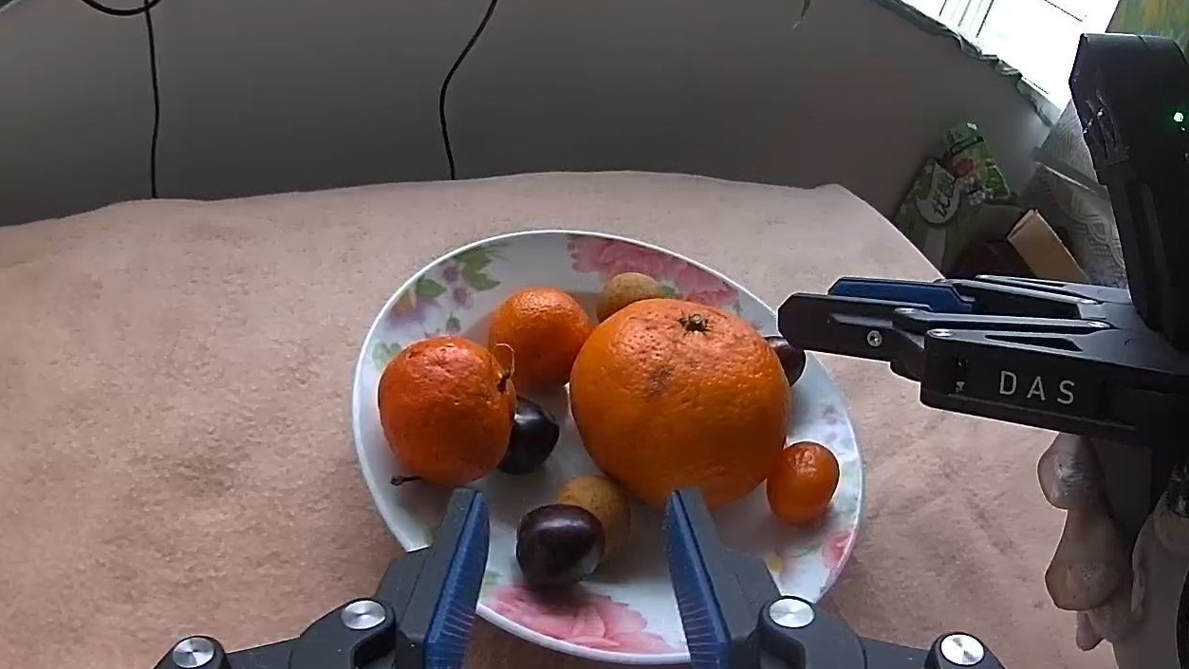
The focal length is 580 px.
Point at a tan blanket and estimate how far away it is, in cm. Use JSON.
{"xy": [90, 449], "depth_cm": 15.3}
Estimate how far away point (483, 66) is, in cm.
40.5
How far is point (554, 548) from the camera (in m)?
0.143
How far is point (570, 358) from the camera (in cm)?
20.3
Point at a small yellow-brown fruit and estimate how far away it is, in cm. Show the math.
Position in the image: (590, 492)
Edges: (571, 479), (627, 533)
Size in the image = sqrt((627 - 571)^2 + (533 - 479)^2) = 78 px
True size ≈ 2.3 cm
Depth = focal length * true size / size in the image = 580 * 2.3 / 78 = 17.1 cm
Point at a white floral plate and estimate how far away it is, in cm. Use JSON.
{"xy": [622, 616], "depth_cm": 14.6}
